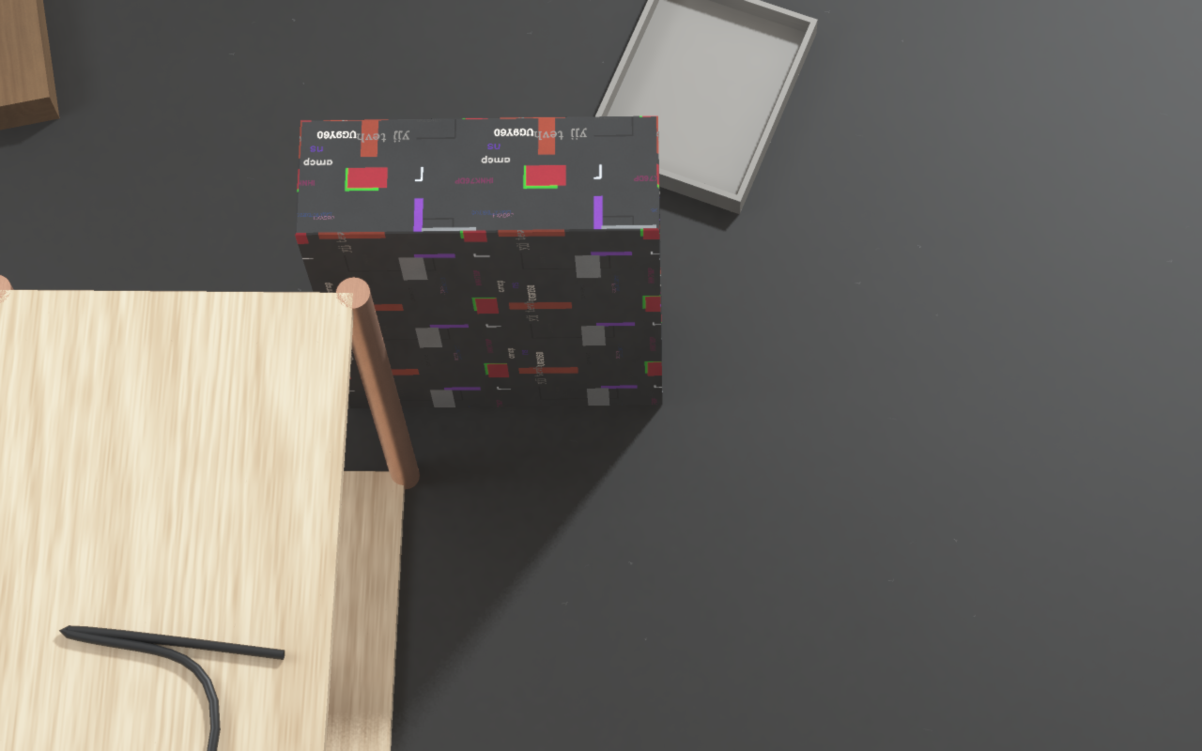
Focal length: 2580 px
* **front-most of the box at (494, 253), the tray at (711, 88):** box
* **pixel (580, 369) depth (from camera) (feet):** 4.4
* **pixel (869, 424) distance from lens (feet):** 4.5
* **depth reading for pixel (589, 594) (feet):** 4.4
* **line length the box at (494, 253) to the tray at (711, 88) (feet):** 0.9
